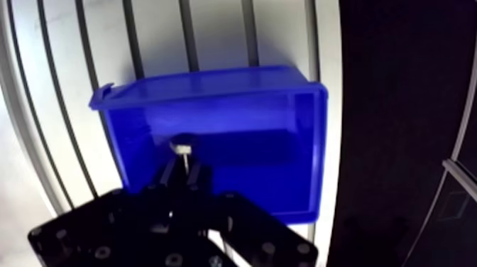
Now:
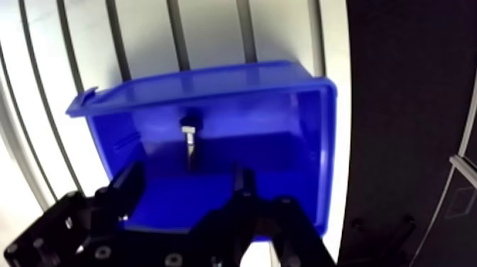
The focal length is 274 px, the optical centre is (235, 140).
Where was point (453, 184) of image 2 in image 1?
[445, 187]
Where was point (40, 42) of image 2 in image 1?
[57, 39]
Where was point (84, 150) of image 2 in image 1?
[95, 142]
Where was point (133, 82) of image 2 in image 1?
[146, 80]
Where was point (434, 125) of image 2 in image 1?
[427, 129]
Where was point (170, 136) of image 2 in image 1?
[177, 130]
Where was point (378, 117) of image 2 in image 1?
[373, 119]
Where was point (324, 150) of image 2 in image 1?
[316, 148]
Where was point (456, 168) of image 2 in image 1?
[448, 172]
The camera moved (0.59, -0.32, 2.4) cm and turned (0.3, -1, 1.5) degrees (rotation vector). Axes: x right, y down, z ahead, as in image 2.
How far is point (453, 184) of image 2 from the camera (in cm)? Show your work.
Same point in image 1: (445, 187)
Lens distortion: too large to triangulate
Depth: about 128.3 cm
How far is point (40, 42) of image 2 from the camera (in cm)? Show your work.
Same point in image 1: (57, 39)
Lens distortion: too large to triangulate
Depth: about 19.0 cm
